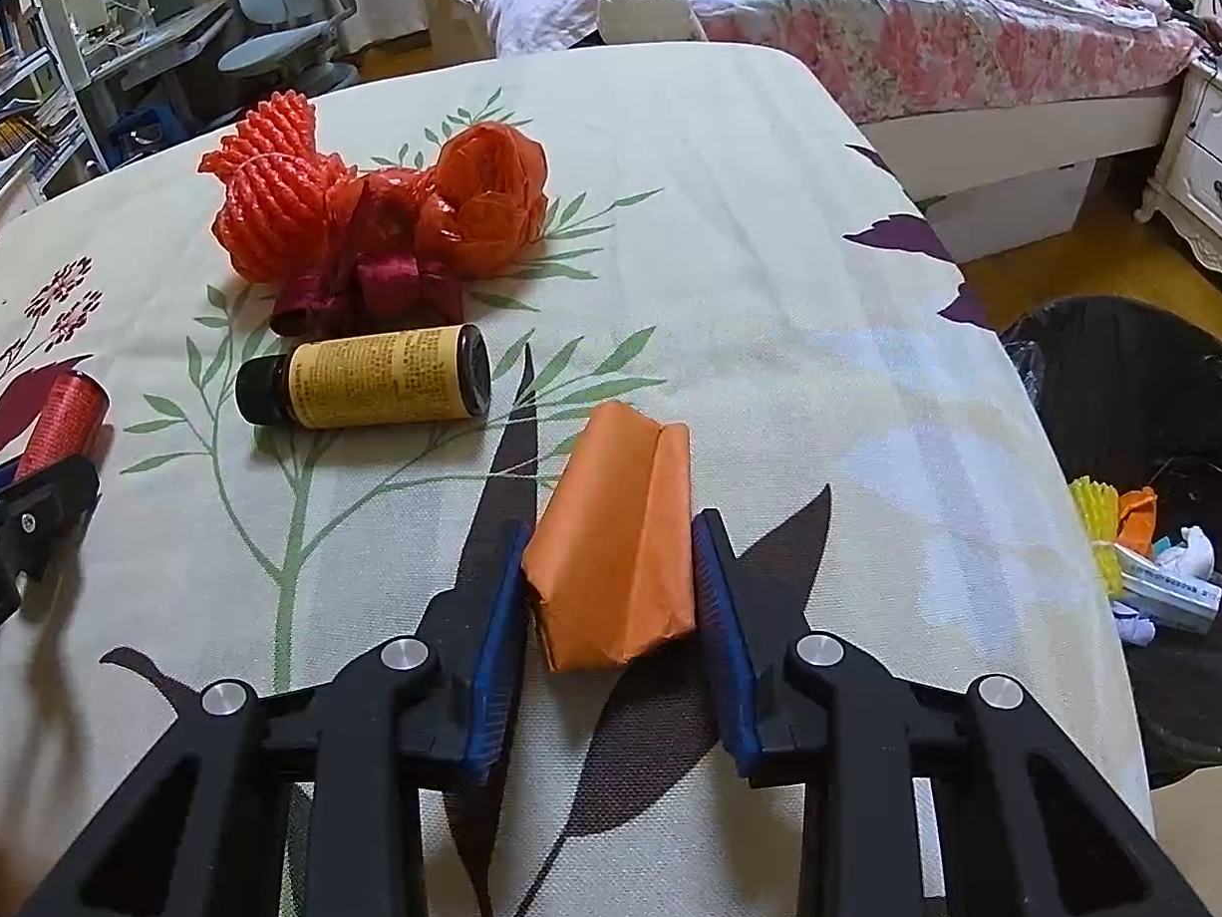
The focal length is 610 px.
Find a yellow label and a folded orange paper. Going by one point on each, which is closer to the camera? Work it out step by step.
Yellow label: at (366, 378), depth ~ 14.3 cm
Folded orange paper: at (615, 544), depth ~ 10.7 cm
Comparison: 10.7 < 14.3
Closer to the camera: folded orange paper
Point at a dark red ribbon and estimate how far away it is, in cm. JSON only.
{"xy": [373, 215], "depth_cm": 17.0}
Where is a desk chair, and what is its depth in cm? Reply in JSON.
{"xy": [283, 5], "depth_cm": 181.6}
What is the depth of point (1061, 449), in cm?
27.9
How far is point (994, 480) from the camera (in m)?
0.137
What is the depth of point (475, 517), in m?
0.138
